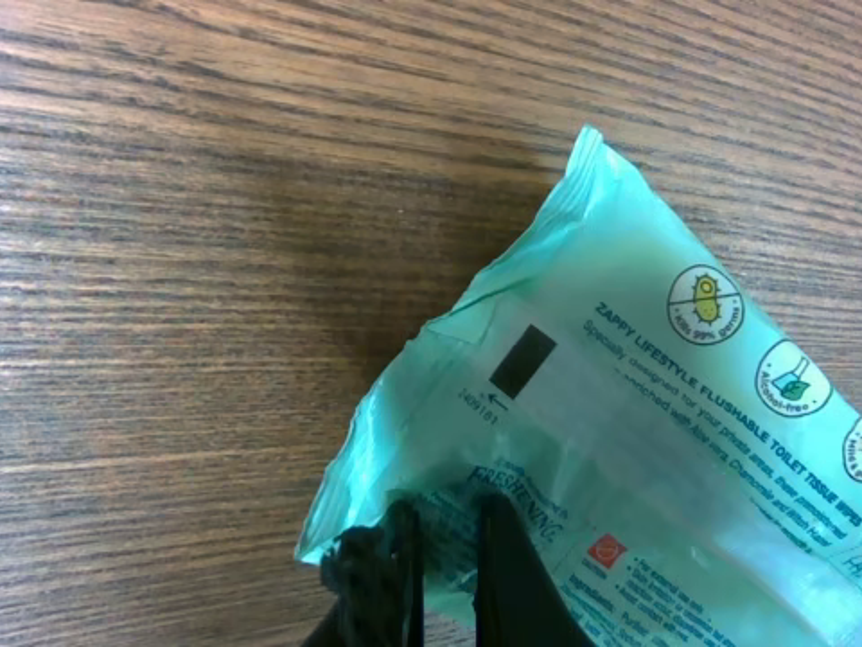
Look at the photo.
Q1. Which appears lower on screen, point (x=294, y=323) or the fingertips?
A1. the fingertips

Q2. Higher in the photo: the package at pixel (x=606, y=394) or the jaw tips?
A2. the package at pixel (x=606, y=394)

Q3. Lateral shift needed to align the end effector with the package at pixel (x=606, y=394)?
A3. right 0.024 meters

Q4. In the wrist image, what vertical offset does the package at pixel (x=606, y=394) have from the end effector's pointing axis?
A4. up 0.023 meters

